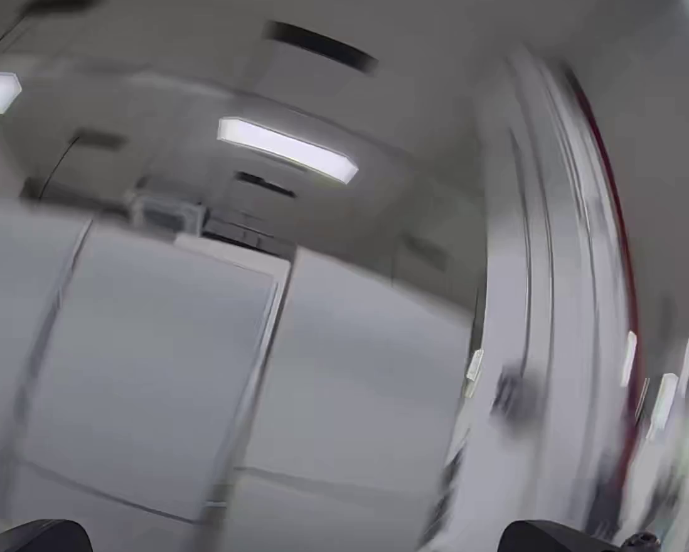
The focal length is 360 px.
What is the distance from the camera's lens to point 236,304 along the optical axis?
1.614 metres

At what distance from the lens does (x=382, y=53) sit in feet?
13.410

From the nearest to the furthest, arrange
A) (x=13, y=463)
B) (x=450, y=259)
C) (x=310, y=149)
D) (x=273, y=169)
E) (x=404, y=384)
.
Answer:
(x=13, y=463) < (x=404, y=384) < (x=310, y=149) < (x=273, y=169) < (x=450, y=259)

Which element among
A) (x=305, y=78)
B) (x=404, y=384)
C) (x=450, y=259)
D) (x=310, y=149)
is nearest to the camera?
(x=404, y=384)

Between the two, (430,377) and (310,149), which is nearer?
(430,377)

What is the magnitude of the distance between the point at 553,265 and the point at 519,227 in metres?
0.609

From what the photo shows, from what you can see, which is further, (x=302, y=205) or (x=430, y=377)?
(x=302, y=205)

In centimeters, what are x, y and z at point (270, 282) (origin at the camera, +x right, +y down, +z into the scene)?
(-36.0, 2.6, 172.2)

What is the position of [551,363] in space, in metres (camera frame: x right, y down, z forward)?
(1.487, 0.537, 2.242)

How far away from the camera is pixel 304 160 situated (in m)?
3.374

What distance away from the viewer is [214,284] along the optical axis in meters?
1.603

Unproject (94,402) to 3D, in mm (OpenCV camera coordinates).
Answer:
(-1065, 498, 1194)

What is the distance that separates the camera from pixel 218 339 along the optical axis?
59.89 inches

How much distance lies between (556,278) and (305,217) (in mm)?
5966

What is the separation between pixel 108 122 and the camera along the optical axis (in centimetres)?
551.2

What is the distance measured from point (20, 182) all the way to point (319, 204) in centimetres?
738.2

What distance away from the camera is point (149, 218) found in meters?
4.575

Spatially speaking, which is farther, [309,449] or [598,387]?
[598,387]

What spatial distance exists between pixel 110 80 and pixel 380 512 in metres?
6.864

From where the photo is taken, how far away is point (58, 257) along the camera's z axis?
133.1 cm

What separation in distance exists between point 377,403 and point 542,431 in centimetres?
126.9

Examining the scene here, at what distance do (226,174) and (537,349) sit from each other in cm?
630.4

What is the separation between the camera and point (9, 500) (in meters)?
0.840
